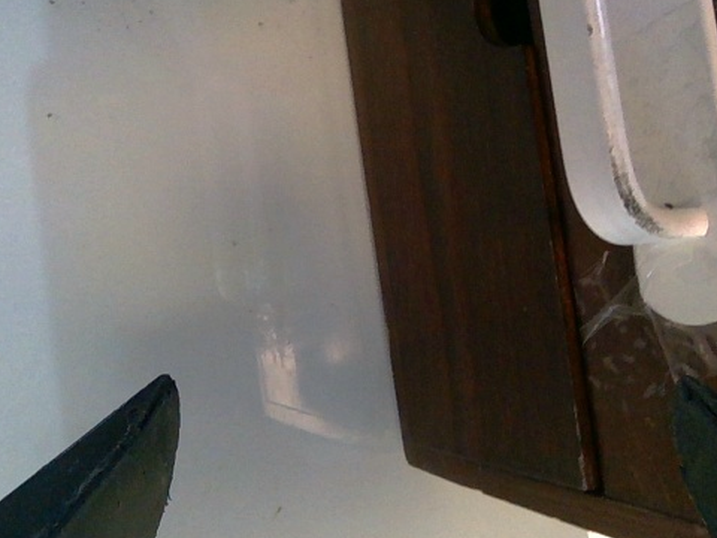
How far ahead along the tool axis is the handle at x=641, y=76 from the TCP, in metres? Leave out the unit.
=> 0.070
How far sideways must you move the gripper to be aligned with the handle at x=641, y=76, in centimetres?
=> right: 5.7
